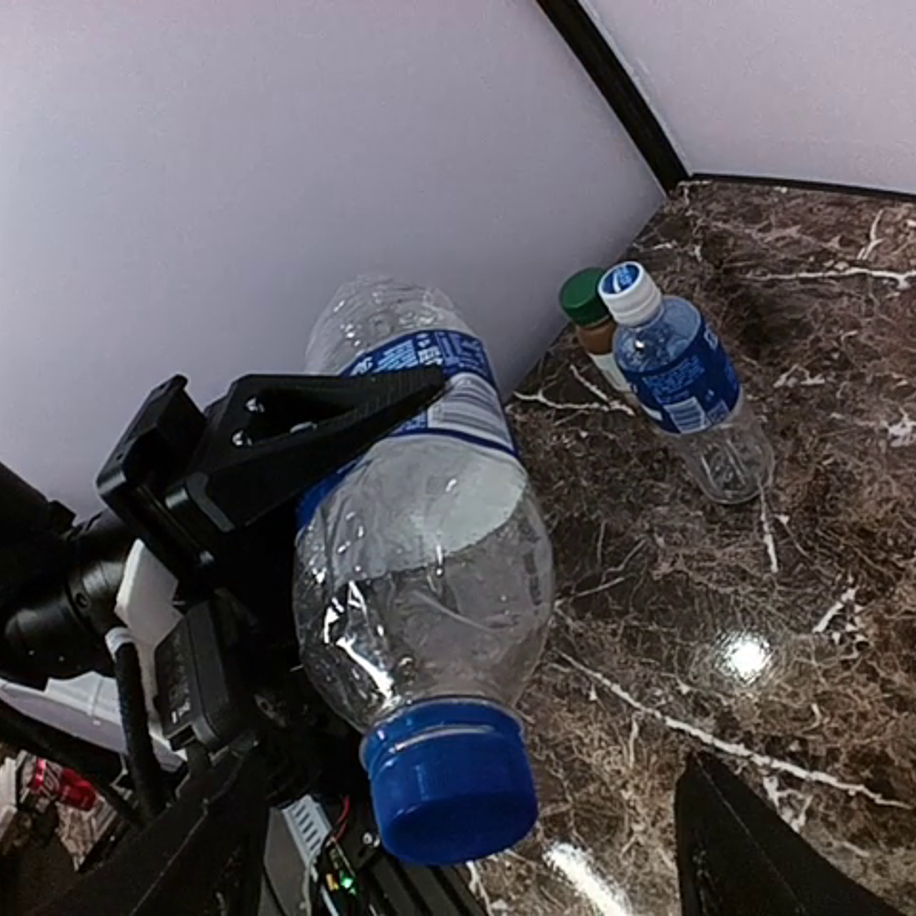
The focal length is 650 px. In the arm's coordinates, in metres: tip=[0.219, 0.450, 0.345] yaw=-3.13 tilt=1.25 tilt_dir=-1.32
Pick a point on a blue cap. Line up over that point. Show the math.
Blue cap: at (445, 779)
Going straight down, the gripper lands at: (506, 800)
Offset right in the picture ≈ -0.008 m
Offset up in the picture ≈ 0.003 m
Picture right, in the arm's axes = (cos(yaw), sin(yaw)) = (cos(-3.13), sin(-3.13)) = (-1.000, -0.012)
Picture up, in the arm's axes = (-sin(yaw), cos(yaw)) = (0.012, -1.000)
Move = offset right × picture right + offset up × picture up = -0.008 × (-1.000, -0.012) + 0.003 × (0.012, -1.000) = (0.008, -0.003) m
Goal = tip + move = (0.219, 0.450) + (0.008, -0.003) = (0.227, 0.447) m
Distance to move = √(0.008² + (-0.003)²) = 0.009 m
Lined up before moving (within 0.02 m)? 0.009 < 0.02, so yes
